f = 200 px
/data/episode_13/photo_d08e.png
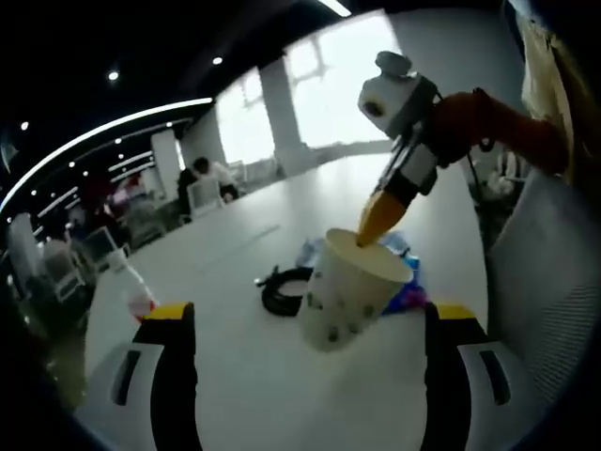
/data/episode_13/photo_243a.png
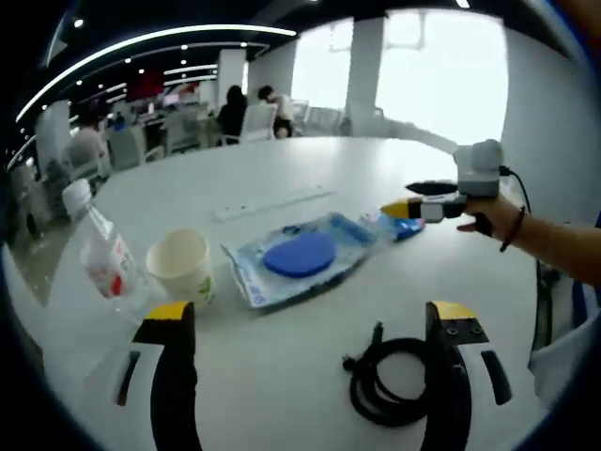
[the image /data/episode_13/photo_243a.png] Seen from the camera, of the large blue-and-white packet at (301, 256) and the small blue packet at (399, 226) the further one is the small blue packet.
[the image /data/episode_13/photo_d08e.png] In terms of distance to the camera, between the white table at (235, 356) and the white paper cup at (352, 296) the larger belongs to the white table.
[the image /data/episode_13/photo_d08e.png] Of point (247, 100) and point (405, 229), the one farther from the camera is point (247, 100).
